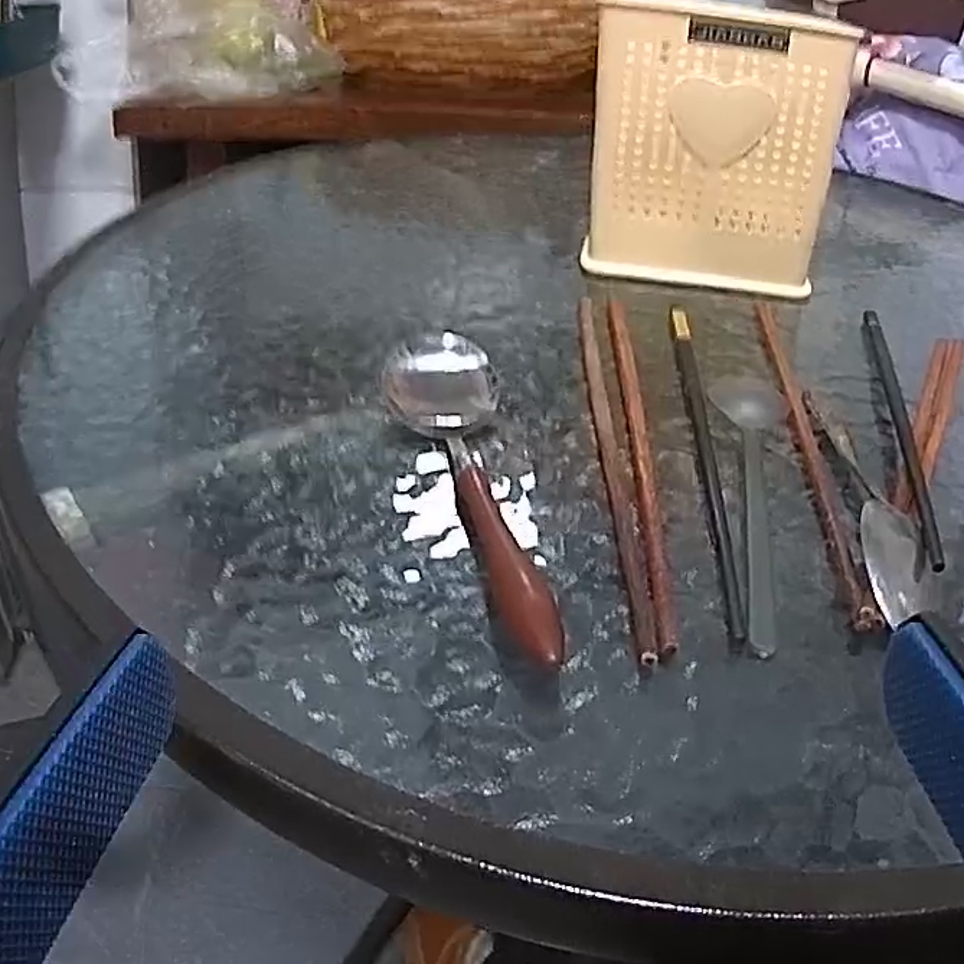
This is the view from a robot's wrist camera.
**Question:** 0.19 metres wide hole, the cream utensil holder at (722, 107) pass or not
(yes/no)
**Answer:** Yes.

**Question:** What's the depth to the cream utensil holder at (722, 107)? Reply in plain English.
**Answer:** 0.443 metres from the camera.

